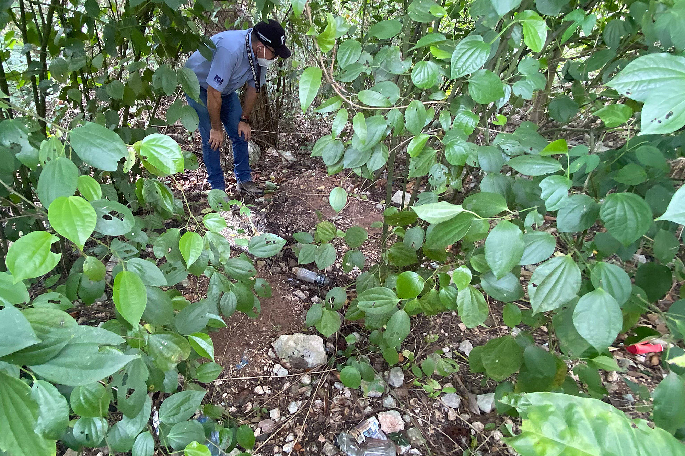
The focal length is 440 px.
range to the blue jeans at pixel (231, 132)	275.6 centimetres
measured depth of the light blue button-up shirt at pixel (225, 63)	237.7 centimetres
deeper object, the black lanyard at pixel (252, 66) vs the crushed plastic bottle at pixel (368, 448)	the black lanyard
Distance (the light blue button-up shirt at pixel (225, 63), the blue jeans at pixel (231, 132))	48.5 centimetres
